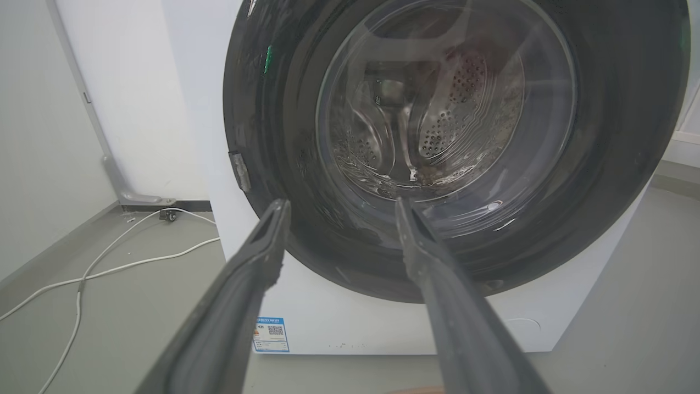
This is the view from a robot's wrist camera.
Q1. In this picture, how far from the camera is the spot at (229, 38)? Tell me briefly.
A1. The range from the camera to the spot at (229, 38) is 10.7 in.

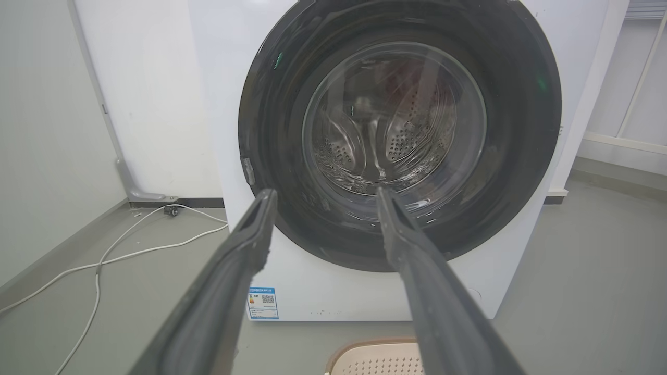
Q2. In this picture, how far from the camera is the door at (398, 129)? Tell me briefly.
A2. The range from the camera to the door at (398, 129) is 18.6 in.

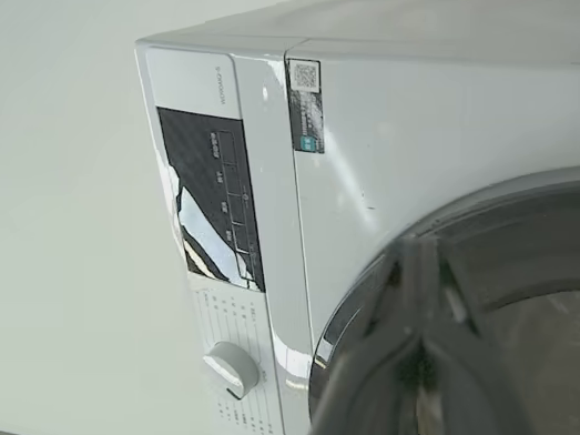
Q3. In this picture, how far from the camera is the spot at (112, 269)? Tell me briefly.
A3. The range from the camera to the spot at (112, 269) is 53.5 in.

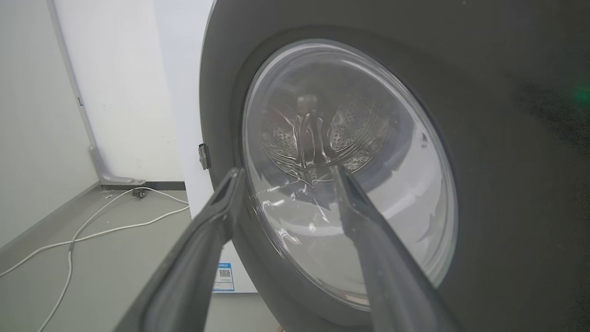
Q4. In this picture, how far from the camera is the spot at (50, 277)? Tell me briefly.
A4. The range from the camera to the spot at (50, 277) is 26.6 in.

